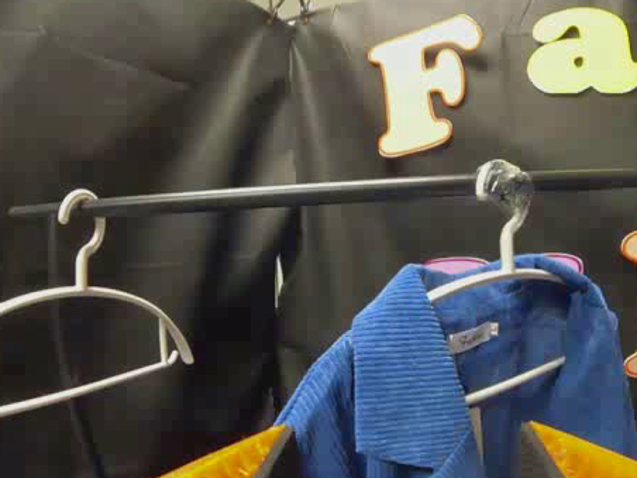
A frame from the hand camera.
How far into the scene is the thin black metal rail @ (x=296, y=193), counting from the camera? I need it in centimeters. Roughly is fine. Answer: 32 cm
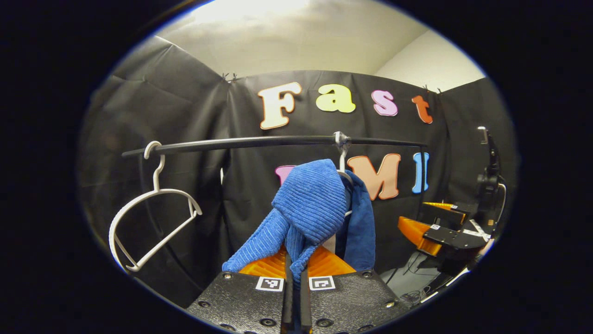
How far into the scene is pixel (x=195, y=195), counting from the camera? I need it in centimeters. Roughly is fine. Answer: 54 cm
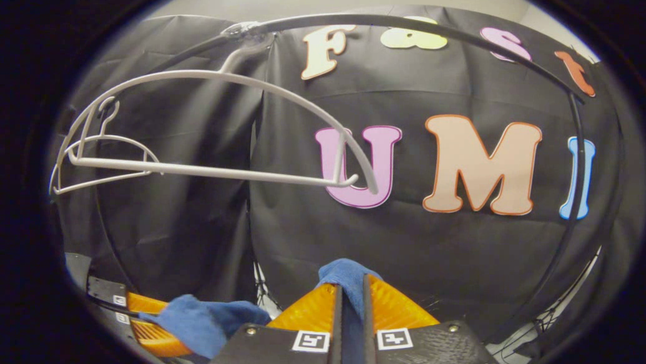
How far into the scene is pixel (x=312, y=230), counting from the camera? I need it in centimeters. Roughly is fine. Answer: 72 cm
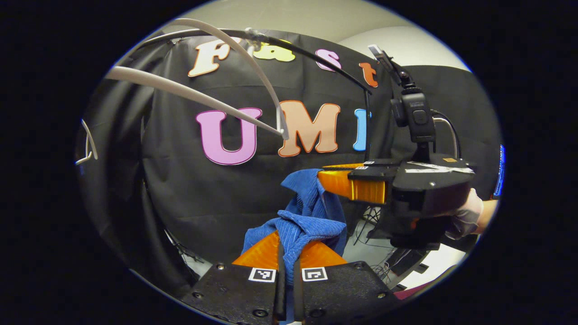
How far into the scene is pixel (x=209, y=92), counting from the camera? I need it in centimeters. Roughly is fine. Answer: 49 cm
